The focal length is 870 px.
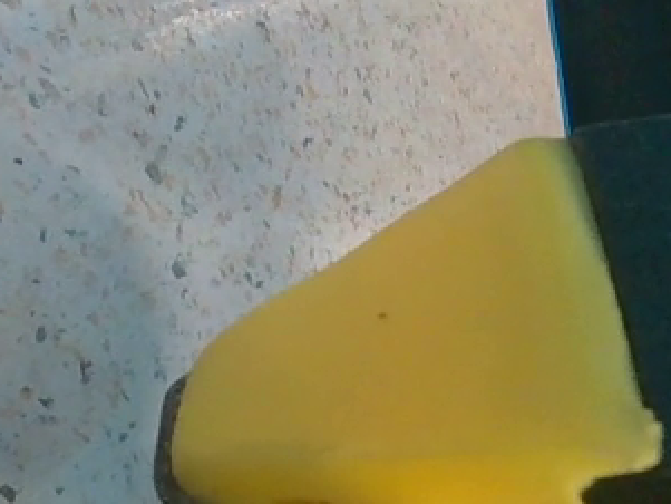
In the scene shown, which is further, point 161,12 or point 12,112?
point 161,12

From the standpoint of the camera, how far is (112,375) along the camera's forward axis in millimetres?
131

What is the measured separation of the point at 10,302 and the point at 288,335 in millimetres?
62

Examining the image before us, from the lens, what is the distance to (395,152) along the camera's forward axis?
26.3cm

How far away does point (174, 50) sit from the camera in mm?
166

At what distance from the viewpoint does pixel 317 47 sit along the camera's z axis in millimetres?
226

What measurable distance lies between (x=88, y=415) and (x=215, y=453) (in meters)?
0.068

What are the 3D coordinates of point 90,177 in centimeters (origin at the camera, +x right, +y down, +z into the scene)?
(-3.9, -1.2, 13.6)

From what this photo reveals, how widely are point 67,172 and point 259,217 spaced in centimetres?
5.7

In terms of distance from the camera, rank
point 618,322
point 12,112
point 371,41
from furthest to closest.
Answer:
1. point 371,41
2. point 12,112
3. point 618,322

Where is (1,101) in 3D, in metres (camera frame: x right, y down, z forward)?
(-0.047, -0.021, 0.122)

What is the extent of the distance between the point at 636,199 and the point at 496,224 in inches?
0.40

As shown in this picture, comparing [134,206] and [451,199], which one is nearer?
[451,199]

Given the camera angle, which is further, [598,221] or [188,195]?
[188,195]

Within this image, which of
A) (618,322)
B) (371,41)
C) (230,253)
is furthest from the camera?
(371,41)

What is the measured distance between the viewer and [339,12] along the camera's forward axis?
0.801 feet

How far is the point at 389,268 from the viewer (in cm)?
6.8

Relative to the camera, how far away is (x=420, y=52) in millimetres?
303

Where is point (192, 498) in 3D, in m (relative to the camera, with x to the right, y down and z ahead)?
(-0.011, 0.019, 0.066)

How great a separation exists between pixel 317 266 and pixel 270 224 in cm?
2.1

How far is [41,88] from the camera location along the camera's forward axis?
130 mm

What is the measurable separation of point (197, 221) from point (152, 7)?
0.040 metres

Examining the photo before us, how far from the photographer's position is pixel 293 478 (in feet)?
0.193
